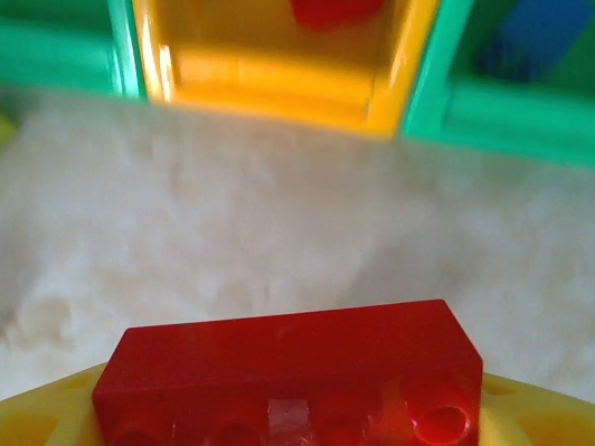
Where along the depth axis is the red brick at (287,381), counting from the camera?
69 mm

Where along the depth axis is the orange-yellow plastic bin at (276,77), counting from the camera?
196 mm

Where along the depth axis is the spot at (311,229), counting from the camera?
232 mm

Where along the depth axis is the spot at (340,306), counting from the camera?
227 mm

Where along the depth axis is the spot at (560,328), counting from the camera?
226 mm

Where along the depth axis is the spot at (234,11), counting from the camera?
240 mm

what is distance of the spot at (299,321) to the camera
83 mm

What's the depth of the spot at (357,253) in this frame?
231 mm

